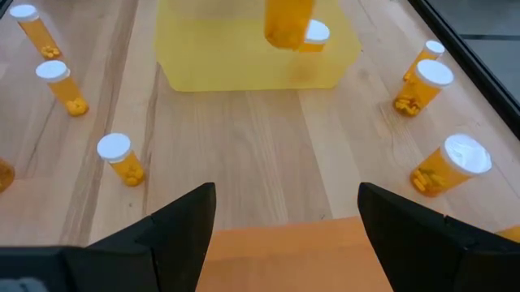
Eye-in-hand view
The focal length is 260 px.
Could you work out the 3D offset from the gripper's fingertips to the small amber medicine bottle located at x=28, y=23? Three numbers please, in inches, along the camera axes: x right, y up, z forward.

[-11.2, 6.5, 7.8]

